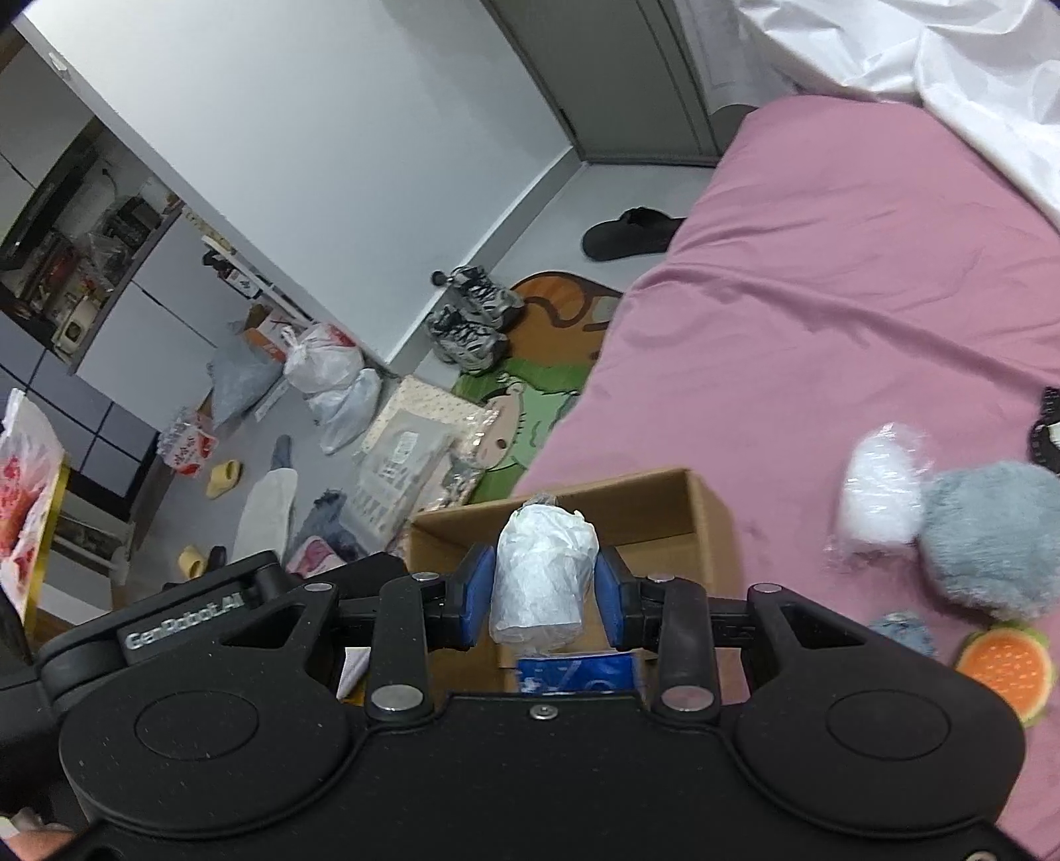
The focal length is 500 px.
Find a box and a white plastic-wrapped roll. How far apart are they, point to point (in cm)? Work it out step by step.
Box: pixel (663, 504), depth ≈ 22.5 cm
White plastic-wrapped roll: pixel (542, 573), depth ≈ 12.6 cm
Offset in the image plane ≈ 5.6 cm
Depth offset = 22.5 − 12.6 = 9.9 cm
Distance = √(offset in the image plane² + depth offset²) = √(5.6² + 9.9²) = 11.4 cm
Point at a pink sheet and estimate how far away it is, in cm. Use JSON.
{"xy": [829, 265], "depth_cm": 30.2}
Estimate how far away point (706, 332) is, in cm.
33.1
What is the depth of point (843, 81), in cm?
34.9
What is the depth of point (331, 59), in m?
0.800
